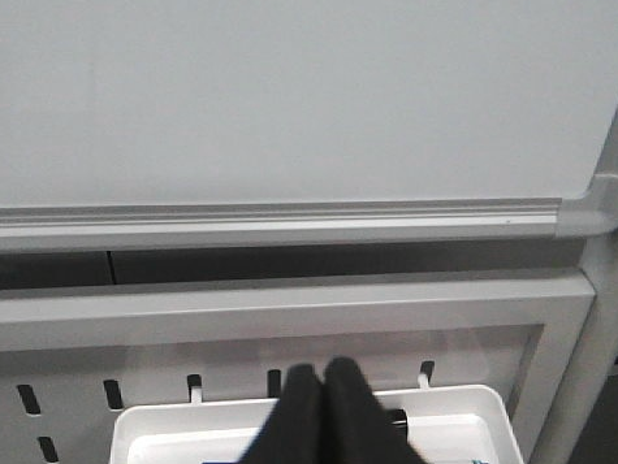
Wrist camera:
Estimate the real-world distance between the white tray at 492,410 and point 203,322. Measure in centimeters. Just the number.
18.3
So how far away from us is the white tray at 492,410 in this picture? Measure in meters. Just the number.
0.377
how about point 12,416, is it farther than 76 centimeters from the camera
nope
